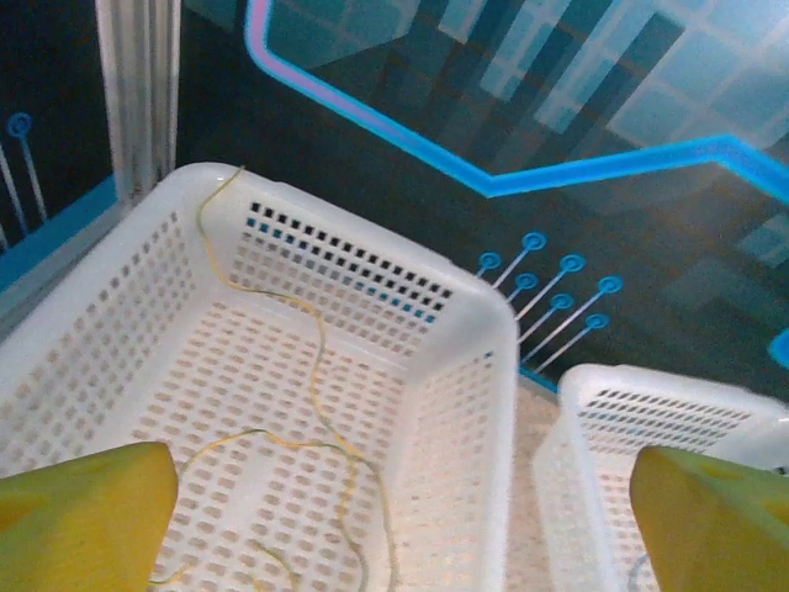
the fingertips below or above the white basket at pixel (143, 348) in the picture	Below.
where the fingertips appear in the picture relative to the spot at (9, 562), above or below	Above.
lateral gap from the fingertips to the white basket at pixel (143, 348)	173 mm to the left.
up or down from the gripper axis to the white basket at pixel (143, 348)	Down.
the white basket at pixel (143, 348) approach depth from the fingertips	198 mm.
